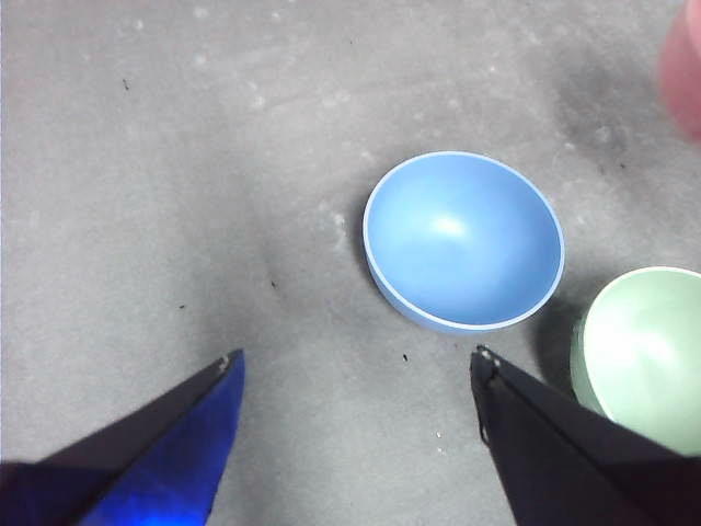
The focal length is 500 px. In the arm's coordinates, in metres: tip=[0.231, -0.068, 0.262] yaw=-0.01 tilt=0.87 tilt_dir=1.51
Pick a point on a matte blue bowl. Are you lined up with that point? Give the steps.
Matte blue bowl: pixel (463, 236)
Where the gripper would land, going straight down: (339, 477)
Error right in the picture ≈ 0.105 m
Error up in the picture ≈ 0.193 m
Picture right, in the arm's axes = (cos(yaw), sin(yaw)) = (cos(-0.01), sin(-0.01)) = (1.000, -0.010)
Picture up, in the arm's axes = (-sin(yaw), cos(yaw)) = (0.010, 1.000)
Move = error right × picture right + error up × picture up = 0.105 × (1.000, -0.010) + 0.193 × (0.010, 1.000) = (0.107, 0.192) m
New position = tip + move = (0.231, -0.068) + (0.107, 0.192) = (0.338, 0.124) m
Distance to move = √(0.107² + 0.192²) = 0.220 m
Lined up (within 0.02 m)? 0.220 ≥ 0.02, so no
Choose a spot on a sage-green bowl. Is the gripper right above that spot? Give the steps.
Sage-green bowl: pixel (636, 345)
Where the gripper would land, going straight down: (339, 477)
Error right in the picture ≈ 0.245 m
Error up in the picture ≈ 0.101 m
Picture right, in the arm's axes = (cos(yaw), sin(yaw)) = (cos(-0.01), sin(-0.01)) = (1.000, -0.010)
Picture up, in the arm's axes = (-sin(yaw), cos(yaw)) = (0.010, 1.000)
Move = error right × picture right + error up × picture up = 0.245 × (1.000, -0.010) + 0.101 × (0.010, 1.000) = (0.246, 0.099) m
New position = tip + move = (0.231, -0.068) + (0.246, 0.099) = (0.477, 0.031) m
Distance to move = √(0.246² + 0.099²) = 0.265 m
Lined up (within 0.02 m)? 0.265 ≥ 0.02, so no
